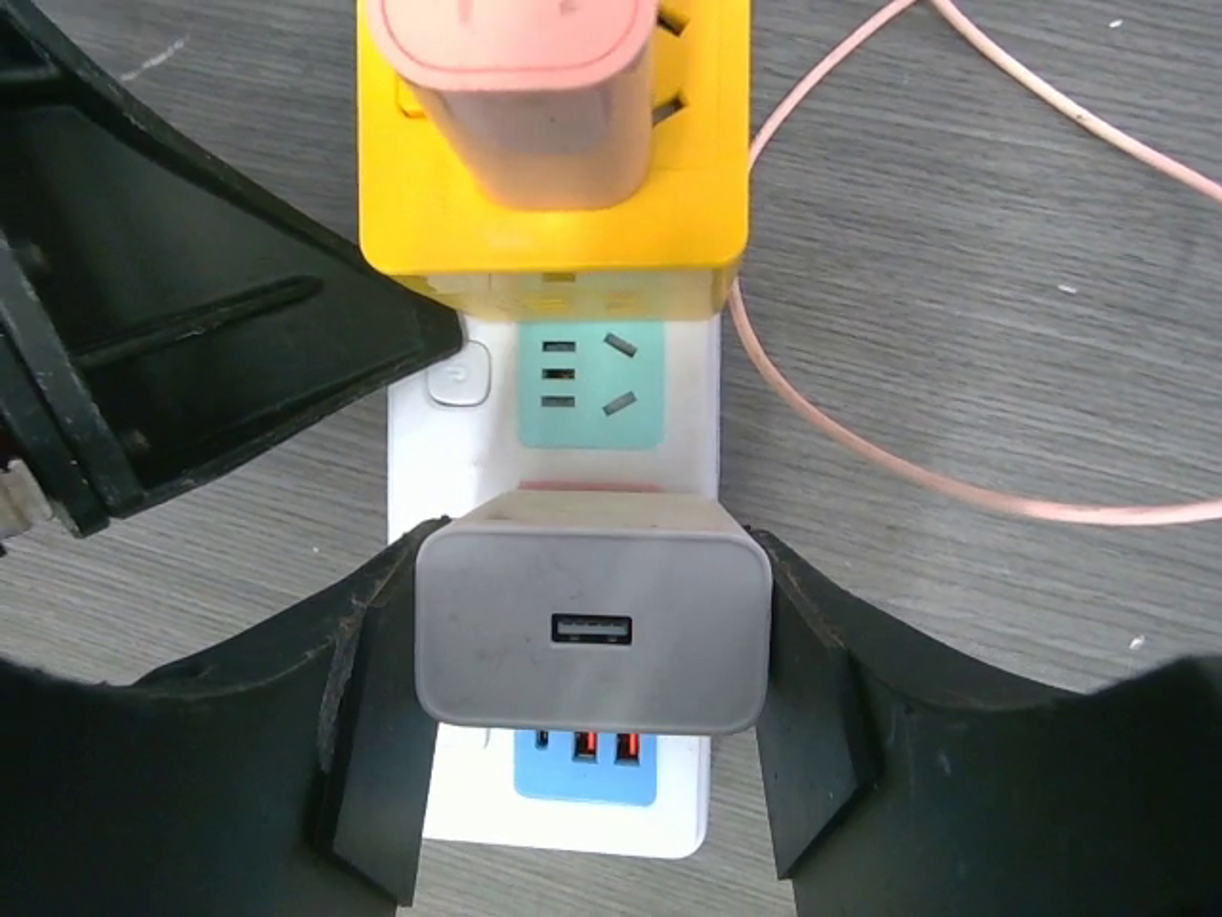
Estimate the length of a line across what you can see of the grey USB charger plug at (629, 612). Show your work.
True size ≈ 5.2 cm
Edge pixels: (417, 608), (769, 616)
Size in the image = √((769 − 417)² + (616 − 608)²) = 352 px
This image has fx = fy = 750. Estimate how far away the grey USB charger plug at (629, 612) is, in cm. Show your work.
Depth = focal length × true size ÷ size in the image = 750 × 5.2 ÷ 352 = 11.1 cm
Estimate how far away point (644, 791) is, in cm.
16.9
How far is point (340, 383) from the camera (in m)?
0.145
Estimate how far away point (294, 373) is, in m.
0.138
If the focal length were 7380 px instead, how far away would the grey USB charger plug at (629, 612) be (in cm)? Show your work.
Depth = focal length × true size ÷ size in the image = 7380 × 5.2 ÷ 352 = 109.0 cm
